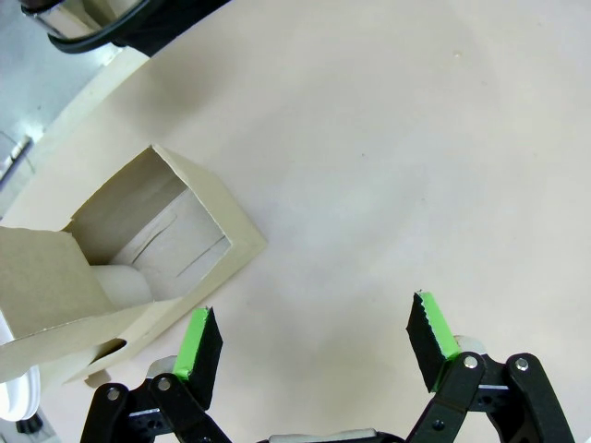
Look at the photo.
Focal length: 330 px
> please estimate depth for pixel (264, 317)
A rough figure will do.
262 mm.
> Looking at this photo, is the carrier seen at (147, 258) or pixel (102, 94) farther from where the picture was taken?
Pixel (102, 94).
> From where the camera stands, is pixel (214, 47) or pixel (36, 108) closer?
Pixel (214, 47).
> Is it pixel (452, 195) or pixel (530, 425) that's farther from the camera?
Pixel (452, 195).
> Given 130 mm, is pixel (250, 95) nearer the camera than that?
No.
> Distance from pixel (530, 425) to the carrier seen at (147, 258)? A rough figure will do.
297 mm.
